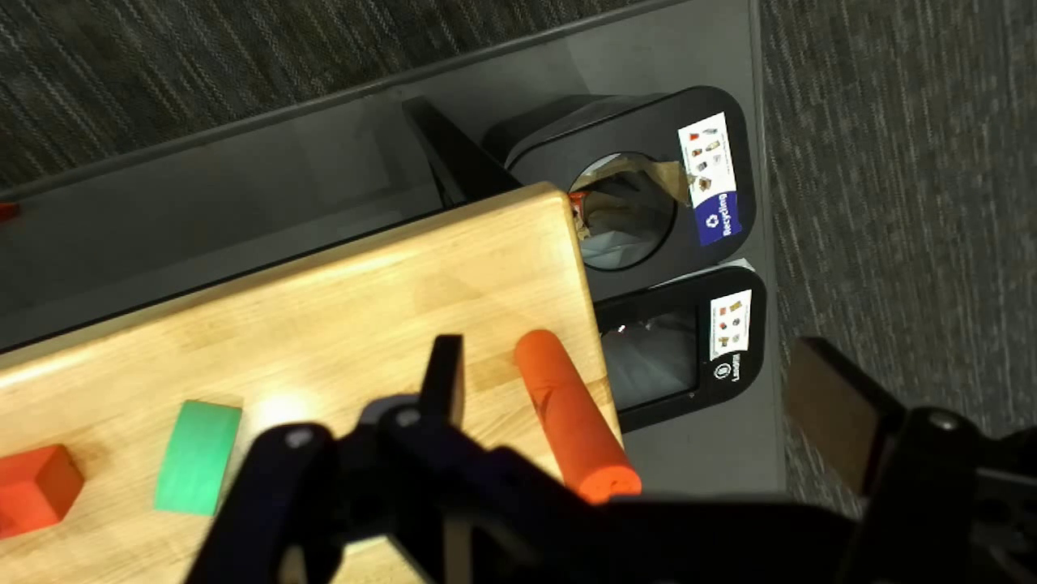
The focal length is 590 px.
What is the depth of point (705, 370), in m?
1.150
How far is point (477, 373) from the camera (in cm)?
44.7
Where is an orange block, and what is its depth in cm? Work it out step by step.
Location: (41, 479)
Edges: (27, 452), (46, 526)
Span in the image = sqrt((46 - 27)^2 + (526 - 452)^2) = 76 px
Real span: about 4.9 cm
Distance = focal length * real span / span in the image = 590 * 4.9 / 76 = 38.0 cm
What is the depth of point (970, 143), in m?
1.707
